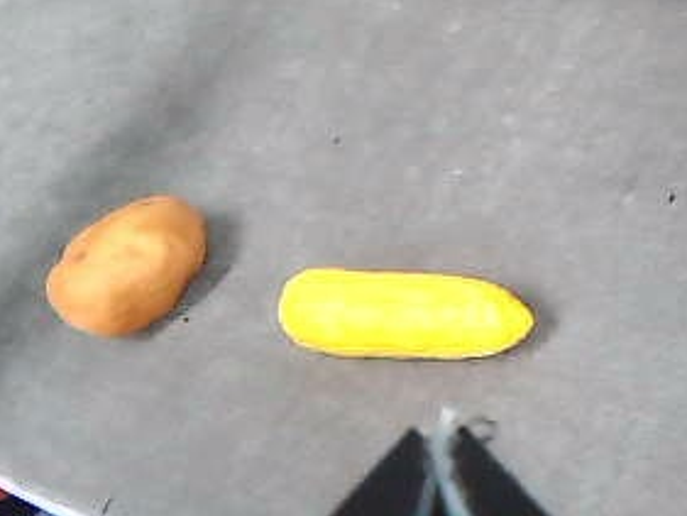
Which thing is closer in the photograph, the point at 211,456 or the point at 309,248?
the point at 211,456

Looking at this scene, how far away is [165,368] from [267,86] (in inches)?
8.14

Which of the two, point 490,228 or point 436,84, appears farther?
point 436,84

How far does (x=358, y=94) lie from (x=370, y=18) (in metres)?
0.068

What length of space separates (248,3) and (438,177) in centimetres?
24.4

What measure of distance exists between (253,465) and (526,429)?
0.142 meters

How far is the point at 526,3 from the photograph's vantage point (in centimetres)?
67.0

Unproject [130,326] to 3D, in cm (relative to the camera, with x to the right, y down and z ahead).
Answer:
(-11.6, 3.8, 62.1)

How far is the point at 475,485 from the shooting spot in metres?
0.112

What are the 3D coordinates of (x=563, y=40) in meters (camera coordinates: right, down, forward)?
(0.129, -0.129, 0.639)

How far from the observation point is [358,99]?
2.241 feet

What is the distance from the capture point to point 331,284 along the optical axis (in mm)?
553

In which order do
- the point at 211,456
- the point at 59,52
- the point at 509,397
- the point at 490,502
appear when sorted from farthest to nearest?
the point at 59,52, the point at 211,456, the point at 509,397, the point at 490,502

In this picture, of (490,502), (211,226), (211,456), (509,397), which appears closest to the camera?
(490,502)

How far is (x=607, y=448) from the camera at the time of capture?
0.486 meters

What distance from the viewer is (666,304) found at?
1.682 ft

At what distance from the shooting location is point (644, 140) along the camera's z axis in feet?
1.882

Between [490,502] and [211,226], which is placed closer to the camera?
[490,502]

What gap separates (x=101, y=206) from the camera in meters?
0.721

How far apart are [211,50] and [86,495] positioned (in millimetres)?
324

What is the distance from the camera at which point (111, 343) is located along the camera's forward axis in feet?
2.129

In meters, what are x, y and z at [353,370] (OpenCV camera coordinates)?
(0.005, 0.058, 0.567)

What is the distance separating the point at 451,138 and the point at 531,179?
0.064 m
